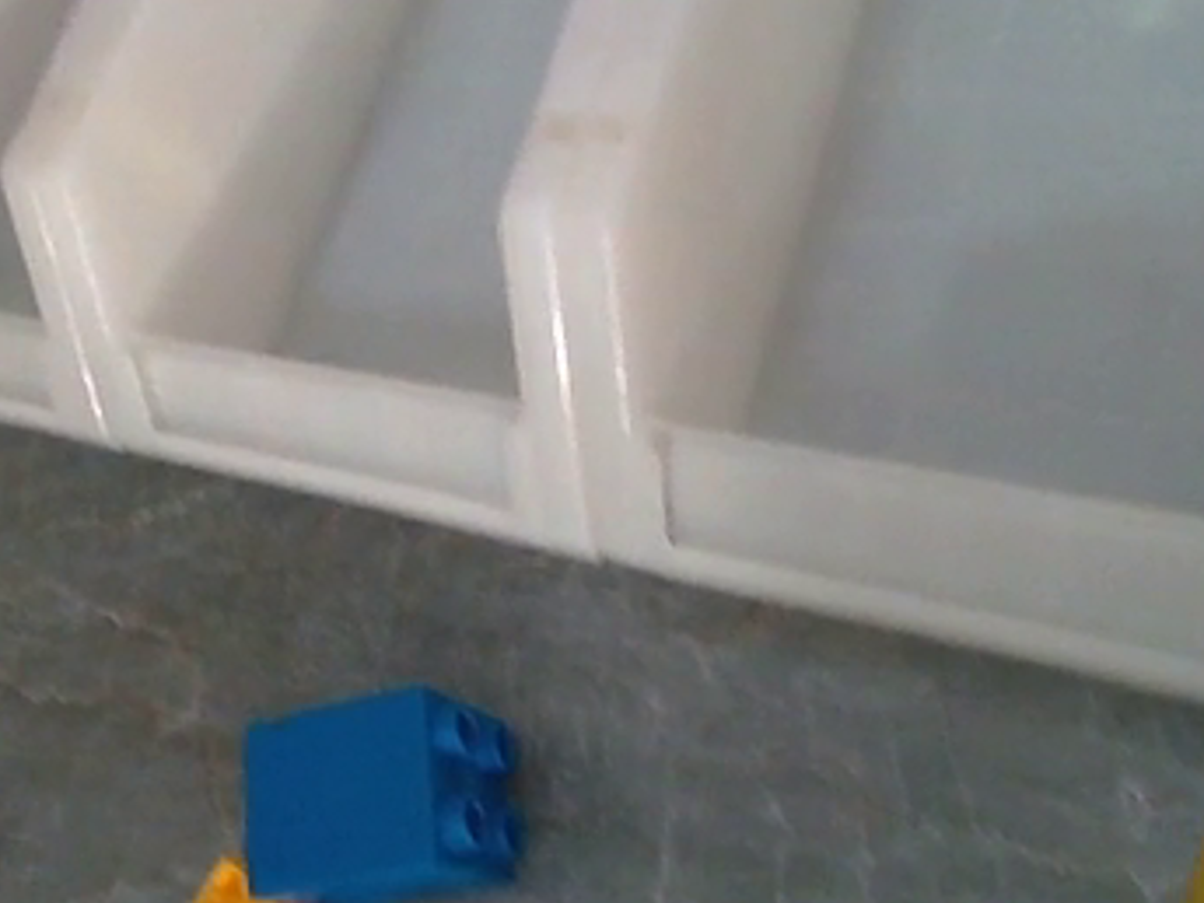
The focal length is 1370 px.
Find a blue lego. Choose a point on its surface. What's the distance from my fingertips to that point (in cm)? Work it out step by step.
Where the fingertips would meet: at (492, 898), depth ≈ 9.3 cm
Blue lego: at (379, 796), depth ≈ 23.9 cm
Forward = object depth - fingertip depth = 23.9 - 9.3 = 14.6 cm
Right of the fingertips ≈ -1.9 cm
Down from the fingertips ≈ 3.7 cm
Distance = √(forward² + right² + down²) = √(14.6² + (-1.9)² + 3.7²) = 15.2 cm
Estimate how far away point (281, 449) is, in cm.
27.6
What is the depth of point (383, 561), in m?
0.296
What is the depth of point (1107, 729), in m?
0.221
